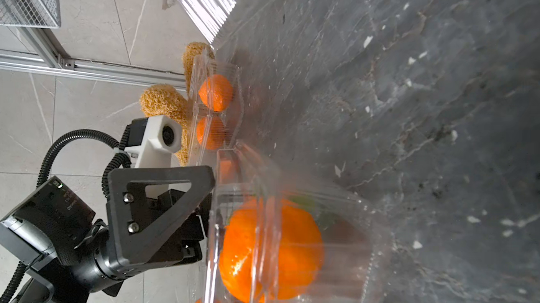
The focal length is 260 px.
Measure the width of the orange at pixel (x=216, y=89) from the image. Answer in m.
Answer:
0.058 meters
